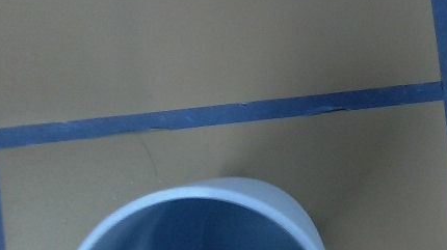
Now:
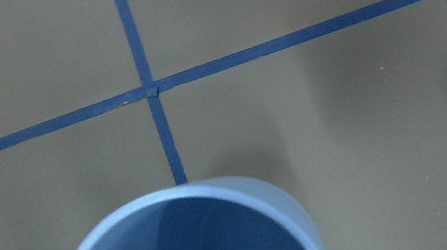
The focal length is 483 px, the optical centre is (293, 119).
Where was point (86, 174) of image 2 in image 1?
out of view
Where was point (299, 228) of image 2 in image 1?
moved
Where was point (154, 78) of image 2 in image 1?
out of view
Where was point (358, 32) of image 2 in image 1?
out of view
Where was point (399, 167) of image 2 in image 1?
out of view
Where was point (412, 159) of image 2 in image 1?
out of view
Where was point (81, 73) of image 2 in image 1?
out of view
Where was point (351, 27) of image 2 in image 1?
out of view
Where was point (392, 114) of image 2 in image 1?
out of view
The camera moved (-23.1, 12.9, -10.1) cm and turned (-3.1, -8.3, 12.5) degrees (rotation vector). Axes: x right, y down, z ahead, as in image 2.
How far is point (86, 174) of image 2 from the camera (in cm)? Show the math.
In image 1: out of view, so can't triangulate
Estimated depth ≈ 39.2 cm
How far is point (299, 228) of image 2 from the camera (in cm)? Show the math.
In image 1: it moved, so can't triangulate
Estimated depth ≈ 15.3 cm
